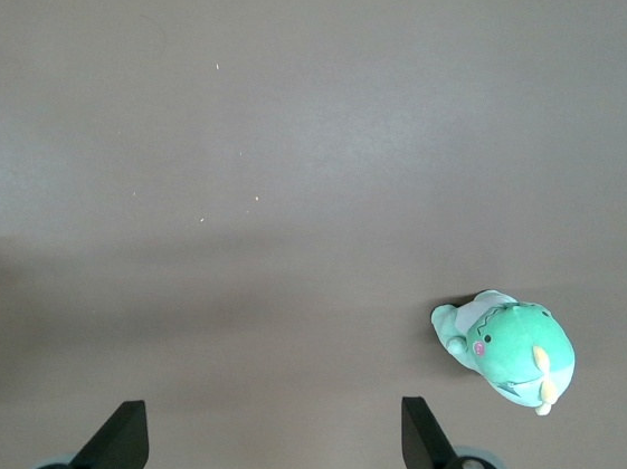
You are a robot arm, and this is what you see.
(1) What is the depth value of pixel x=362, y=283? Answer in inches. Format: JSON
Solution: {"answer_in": 23.8}
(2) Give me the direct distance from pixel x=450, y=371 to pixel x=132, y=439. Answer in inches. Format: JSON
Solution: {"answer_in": 22.4}
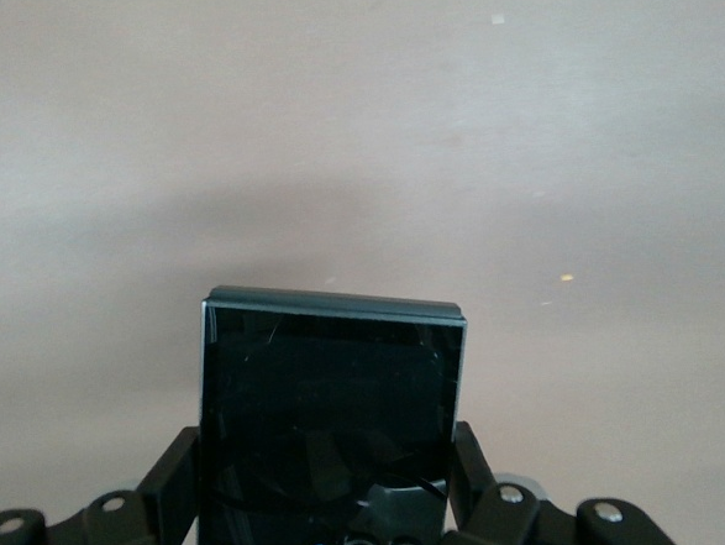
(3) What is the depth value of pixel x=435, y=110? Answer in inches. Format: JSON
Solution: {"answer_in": 12.2}
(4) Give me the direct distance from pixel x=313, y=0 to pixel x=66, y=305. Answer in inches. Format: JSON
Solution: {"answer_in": 10.6}
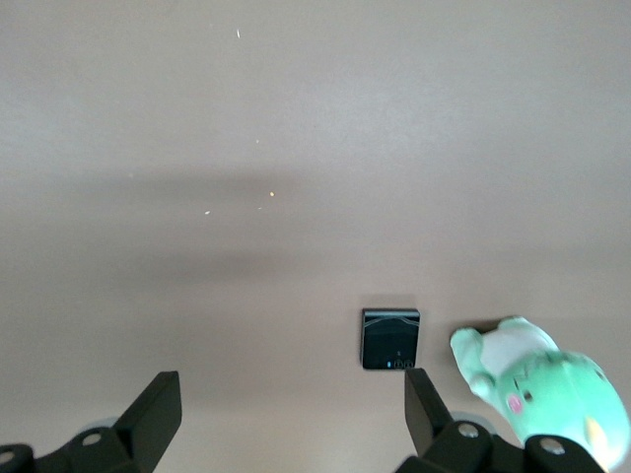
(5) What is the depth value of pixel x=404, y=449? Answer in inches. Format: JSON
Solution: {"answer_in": 21.1}
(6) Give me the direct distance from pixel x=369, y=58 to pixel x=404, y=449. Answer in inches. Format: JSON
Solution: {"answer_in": 20.2}
